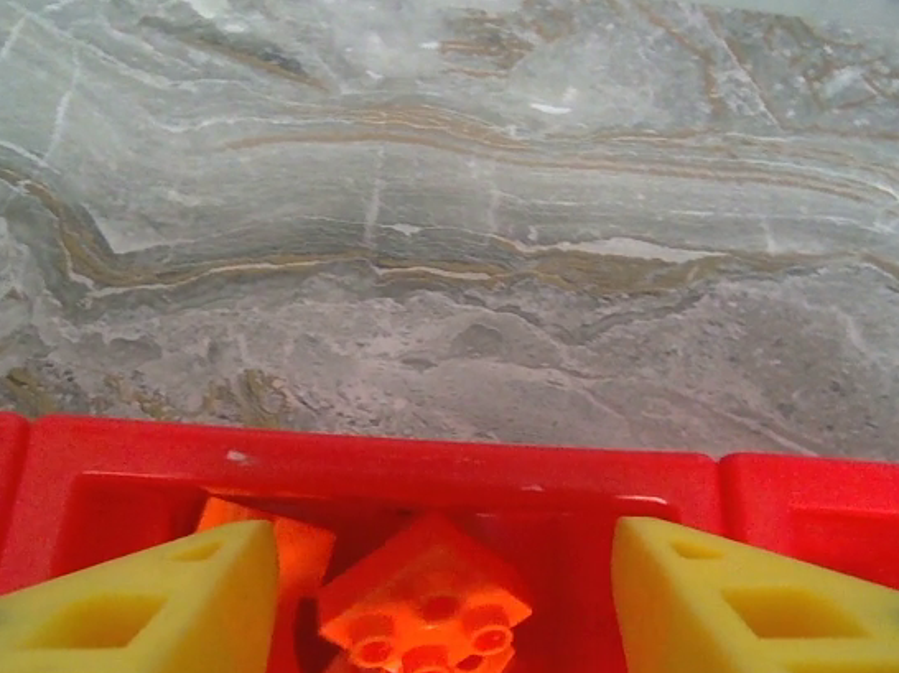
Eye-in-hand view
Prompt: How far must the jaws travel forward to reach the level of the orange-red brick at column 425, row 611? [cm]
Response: Approximately 0.7 centimetres.

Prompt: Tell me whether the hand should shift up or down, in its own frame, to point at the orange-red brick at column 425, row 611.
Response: Down.

